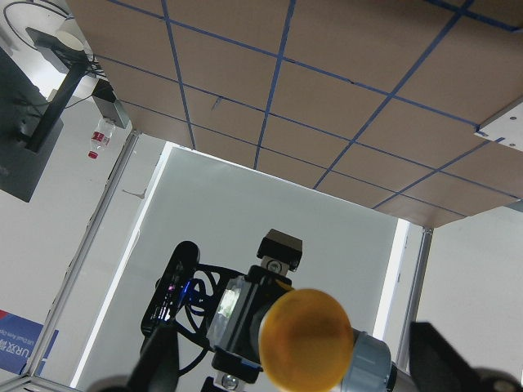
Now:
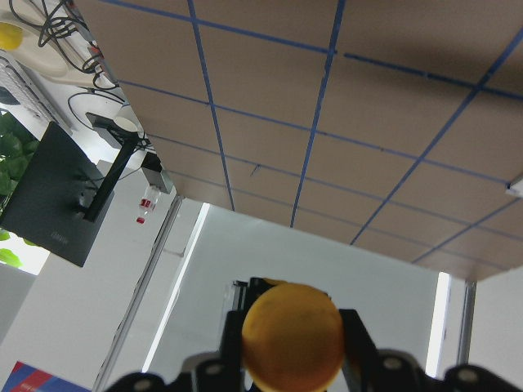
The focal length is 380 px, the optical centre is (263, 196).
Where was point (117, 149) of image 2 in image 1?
[64, 74]
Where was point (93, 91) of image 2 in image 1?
[32, 0]
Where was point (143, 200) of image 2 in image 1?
[95, 133]
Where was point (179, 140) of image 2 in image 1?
[132, 63]
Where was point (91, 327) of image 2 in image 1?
[46, 266]
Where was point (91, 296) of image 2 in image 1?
[45, 235]
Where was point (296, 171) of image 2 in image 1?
[260, 106]
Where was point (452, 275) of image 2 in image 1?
[410, 222]
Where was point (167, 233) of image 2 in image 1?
[123, 170]
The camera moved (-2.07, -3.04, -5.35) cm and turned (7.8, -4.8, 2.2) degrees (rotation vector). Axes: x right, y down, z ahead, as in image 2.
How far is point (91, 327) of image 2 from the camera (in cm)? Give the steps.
In image 1: (46, 266)
Lens distortion: small
Without the rotation = (46, 266) rotated by (-7.8, 4.8, -2.2) degrees = (83, 325)
Shift in x = 83 - 91 = -8 px, too small to triangulate
Estimated depth: about 241.0 cm
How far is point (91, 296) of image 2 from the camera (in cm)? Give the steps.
In image 1: (45, 235)
Lens distortion: small
Without the rotation = (45, 235) rotated by (-7.8, 4.8, -2.2) degrees = (83, 293)
Shift in x = 83 - 91 = -8 px, too small to triangulate
Estimated depth: about 247.5 cm
